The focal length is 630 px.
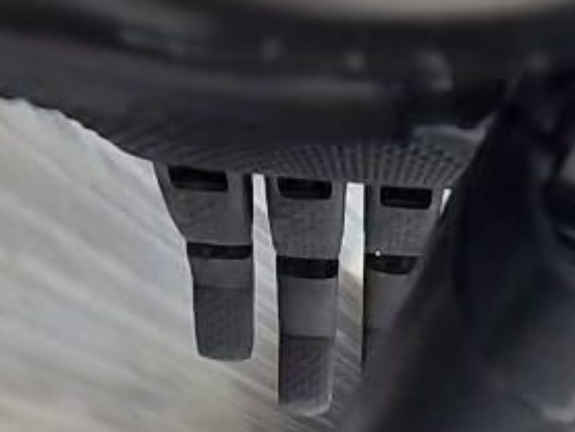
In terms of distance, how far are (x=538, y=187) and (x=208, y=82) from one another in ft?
0.104

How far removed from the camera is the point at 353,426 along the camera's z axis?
0.073 m

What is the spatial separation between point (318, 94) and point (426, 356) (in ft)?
0.091

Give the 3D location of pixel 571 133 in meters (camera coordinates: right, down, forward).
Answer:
(0.026, -0.008, 0.056)

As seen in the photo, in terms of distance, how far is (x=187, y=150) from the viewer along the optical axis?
0.264 ft

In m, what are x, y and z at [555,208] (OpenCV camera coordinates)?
(0.024, -0.001, 0.056)

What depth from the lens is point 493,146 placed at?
63 millimetres

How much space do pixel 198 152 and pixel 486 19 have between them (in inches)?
1.54

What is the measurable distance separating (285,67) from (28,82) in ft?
0.080

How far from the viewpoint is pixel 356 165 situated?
81 mm

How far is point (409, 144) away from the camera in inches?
2.89

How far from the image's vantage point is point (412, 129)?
69mm

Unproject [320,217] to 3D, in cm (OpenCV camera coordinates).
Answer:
(0.7, 0.0, 13.2)

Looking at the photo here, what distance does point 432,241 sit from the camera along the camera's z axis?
7.0 centimetres

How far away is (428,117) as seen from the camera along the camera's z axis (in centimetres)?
6.6

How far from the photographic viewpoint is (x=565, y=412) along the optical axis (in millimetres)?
54
